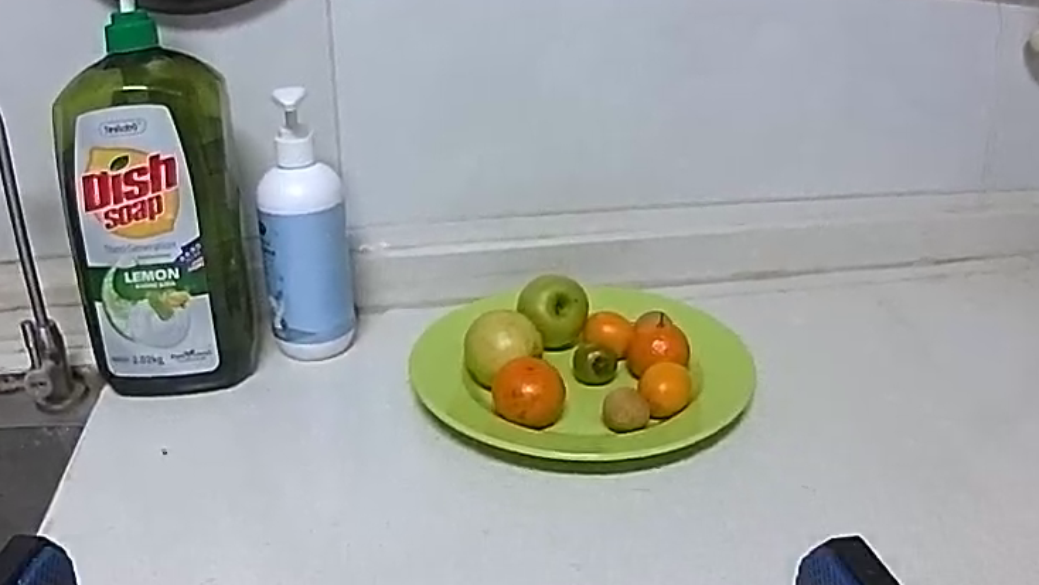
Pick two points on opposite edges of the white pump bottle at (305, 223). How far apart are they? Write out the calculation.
Actual size ≈ 6.0 cm
Endpoints: (258, 229), (348, 218)
Apparent size = sqrt((348 - 258)^2 + (229 - 218)^2) = 91 px
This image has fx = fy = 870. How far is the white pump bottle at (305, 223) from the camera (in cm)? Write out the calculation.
Distance = focal length * actual size / apparent size = 870 * 6.0 / 91 = 57.4 cm
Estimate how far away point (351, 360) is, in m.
0.606
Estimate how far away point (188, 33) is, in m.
0.592
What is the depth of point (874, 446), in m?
0.469
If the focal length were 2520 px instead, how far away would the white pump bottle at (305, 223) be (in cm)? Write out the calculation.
Distance = focal length * actual size / apparent size = 2520 * 6.0 / 91 = 166.2 cm
